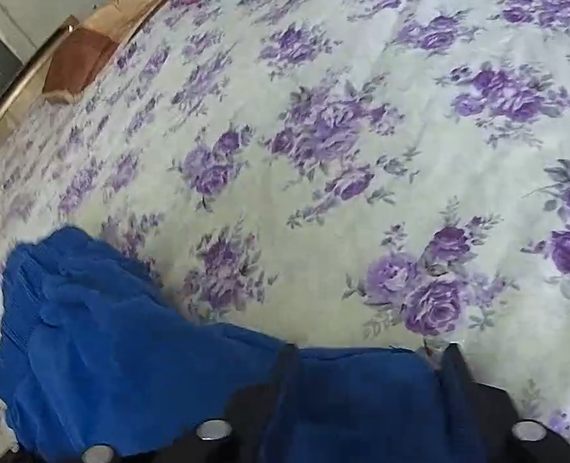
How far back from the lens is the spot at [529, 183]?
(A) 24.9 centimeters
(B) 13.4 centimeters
B
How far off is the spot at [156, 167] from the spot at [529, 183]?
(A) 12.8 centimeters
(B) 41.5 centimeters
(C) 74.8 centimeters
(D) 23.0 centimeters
D
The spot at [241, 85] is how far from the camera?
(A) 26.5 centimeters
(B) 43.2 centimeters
A
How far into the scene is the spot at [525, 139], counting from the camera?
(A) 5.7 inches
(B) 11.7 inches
A
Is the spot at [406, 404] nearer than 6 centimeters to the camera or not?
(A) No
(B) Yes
A
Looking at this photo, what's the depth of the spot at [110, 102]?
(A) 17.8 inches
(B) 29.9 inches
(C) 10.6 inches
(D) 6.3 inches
A
